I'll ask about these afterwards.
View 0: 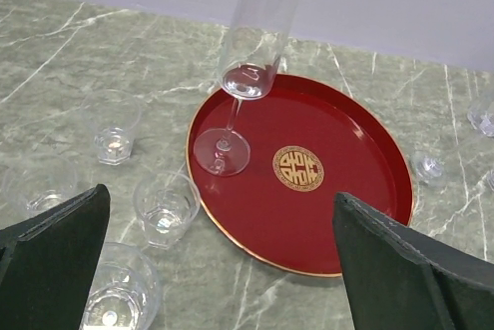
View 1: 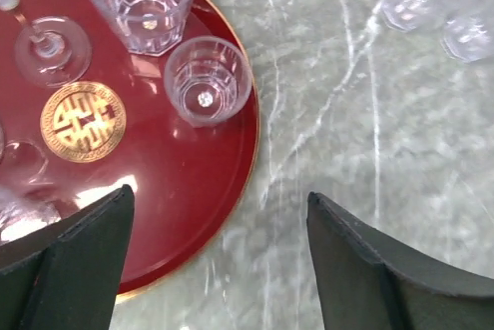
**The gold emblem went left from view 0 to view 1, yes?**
yes

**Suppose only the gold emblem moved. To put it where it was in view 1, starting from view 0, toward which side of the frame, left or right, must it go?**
left

